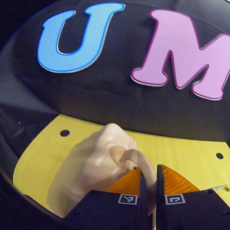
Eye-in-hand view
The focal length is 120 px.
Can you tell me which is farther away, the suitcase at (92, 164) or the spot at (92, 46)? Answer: spot at (92, 46)
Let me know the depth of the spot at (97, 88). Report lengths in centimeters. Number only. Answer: 41.8
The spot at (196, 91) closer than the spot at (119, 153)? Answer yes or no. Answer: no
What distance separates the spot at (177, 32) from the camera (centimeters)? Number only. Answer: 20.8
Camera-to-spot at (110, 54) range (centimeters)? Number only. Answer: 30.9
